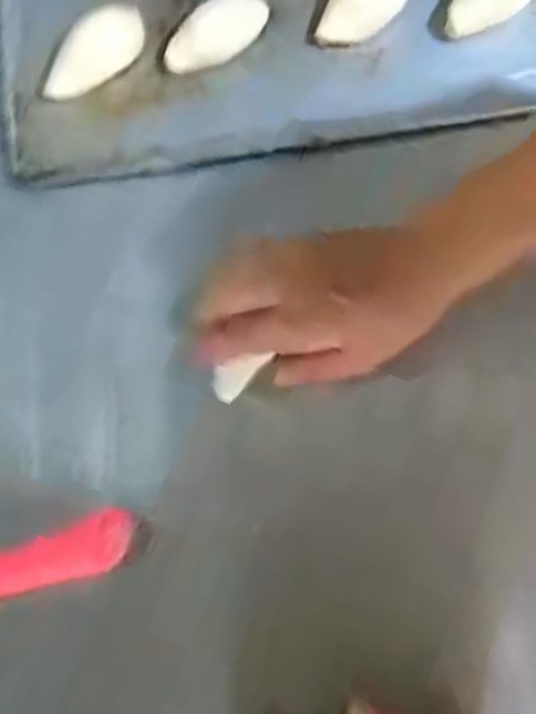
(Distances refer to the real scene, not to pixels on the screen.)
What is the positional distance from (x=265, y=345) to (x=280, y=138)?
153 millimetres

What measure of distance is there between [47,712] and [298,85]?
46.2 cm

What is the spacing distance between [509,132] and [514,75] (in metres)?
0.043

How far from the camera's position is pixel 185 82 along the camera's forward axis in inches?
21.11

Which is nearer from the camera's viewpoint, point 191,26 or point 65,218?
point 191,26

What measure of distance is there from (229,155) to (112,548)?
0.265 m

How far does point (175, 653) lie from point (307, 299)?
34.2 centimetres

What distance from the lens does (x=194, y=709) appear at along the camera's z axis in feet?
2.142

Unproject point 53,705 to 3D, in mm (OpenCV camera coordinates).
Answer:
(-145, 231, 604)

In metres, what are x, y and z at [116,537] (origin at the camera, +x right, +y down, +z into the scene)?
(-0.094, 0.109, 0.537)

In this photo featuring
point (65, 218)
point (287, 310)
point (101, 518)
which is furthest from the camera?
point (65, 218)

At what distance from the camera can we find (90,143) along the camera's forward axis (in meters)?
0.526

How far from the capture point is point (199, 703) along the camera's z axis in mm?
657

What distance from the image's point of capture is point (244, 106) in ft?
1.767

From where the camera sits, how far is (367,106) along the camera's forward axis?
534mm

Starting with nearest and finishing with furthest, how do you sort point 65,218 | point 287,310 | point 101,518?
1. point 287,310
2. point 101,518
3. point 65,218

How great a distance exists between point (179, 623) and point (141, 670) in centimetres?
4.6

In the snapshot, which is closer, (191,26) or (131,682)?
(191,26)

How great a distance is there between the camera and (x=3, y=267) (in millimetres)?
625

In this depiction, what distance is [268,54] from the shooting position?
0.540m

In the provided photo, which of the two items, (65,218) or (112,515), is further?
(65,218)

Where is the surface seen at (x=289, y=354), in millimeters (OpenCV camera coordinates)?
(14, -3, 488)

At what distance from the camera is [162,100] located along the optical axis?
0.536 meters
